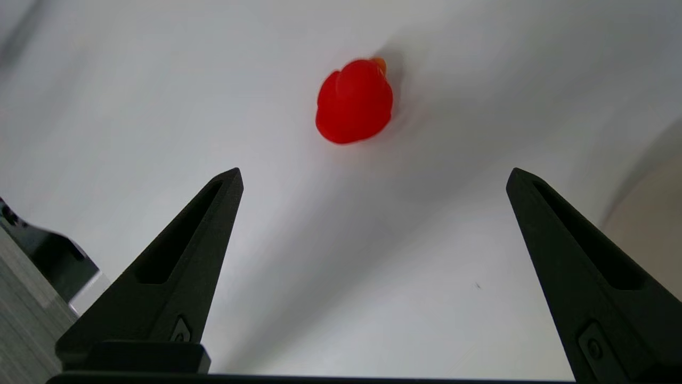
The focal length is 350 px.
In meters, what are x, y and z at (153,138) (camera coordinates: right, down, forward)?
(-0.146, -0.043, 0.264)

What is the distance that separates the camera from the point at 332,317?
24.3 cm

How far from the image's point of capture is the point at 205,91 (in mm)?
260

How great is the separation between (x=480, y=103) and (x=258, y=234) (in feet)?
0.59

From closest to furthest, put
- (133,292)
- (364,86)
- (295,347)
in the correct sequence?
(133,292) → (364,86) → (295,347)

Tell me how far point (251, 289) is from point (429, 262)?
0.13 metres

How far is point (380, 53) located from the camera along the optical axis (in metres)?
0.24

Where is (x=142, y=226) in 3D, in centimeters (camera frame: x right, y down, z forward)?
(-15.3, 2.5, 26.3)

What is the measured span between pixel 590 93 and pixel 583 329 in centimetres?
20.0

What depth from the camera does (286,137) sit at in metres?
0.25

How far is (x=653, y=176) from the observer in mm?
214

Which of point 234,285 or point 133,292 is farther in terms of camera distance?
point 234,285

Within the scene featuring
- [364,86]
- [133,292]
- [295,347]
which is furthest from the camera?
[295,347]

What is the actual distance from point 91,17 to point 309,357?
1.034 feet

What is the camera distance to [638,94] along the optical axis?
0.723ft

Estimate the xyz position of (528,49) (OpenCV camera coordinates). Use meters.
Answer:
(0.126, -0.098, 0.231)

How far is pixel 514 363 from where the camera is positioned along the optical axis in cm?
22.8

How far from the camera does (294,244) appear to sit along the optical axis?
24.8 cm

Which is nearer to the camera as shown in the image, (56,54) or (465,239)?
(465,239)

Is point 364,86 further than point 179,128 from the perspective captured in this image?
No

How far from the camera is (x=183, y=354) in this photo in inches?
2.44

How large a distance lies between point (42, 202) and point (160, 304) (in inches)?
11.20

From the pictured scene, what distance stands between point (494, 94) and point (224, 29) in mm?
203
